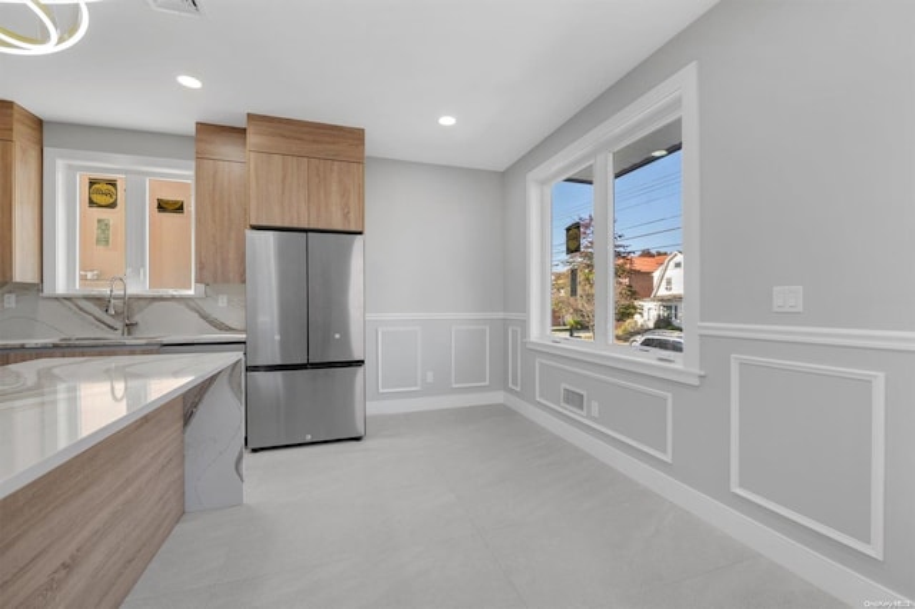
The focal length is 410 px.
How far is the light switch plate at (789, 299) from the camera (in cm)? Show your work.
Opposite edges: (772, 299), (803, 299)
Physical span ≈ 13.4 cm
Apparent span = 803 − 772 = 31 px
Distance = focal length × physical span ÷ apparent span = 410 × 13.4 ÷ 31 = 177.2 cm
